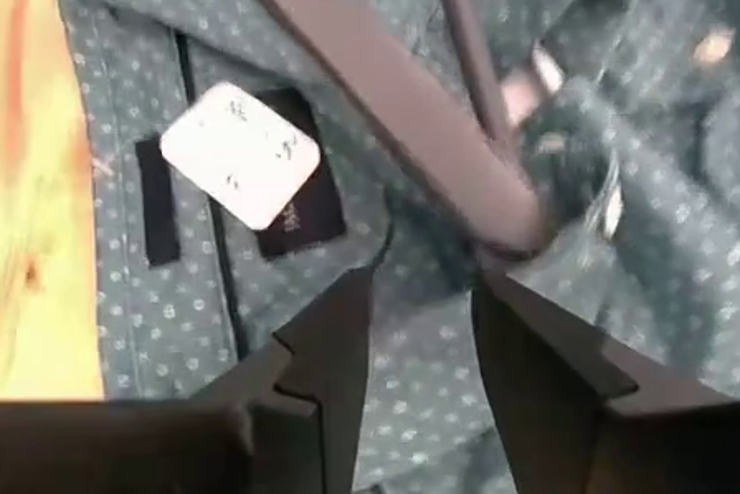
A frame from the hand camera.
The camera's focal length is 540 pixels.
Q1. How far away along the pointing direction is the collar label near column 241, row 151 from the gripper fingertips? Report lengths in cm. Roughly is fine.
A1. That'd be 9 centimetres.

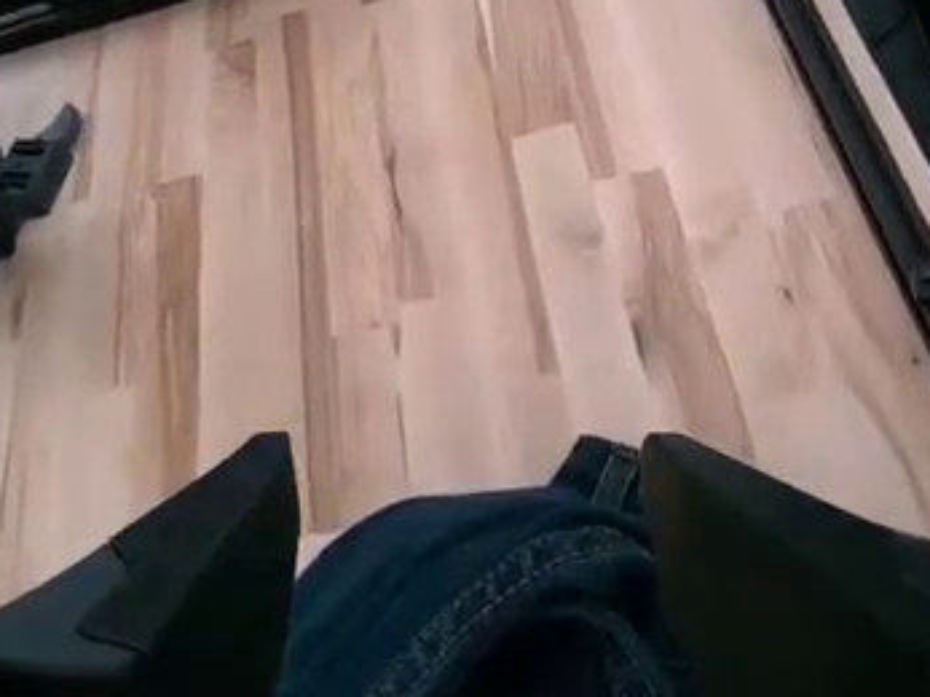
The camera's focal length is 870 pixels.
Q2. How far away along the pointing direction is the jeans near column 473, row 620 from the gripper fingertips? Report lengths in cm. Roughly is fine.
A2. That'd be 7 centimetres.

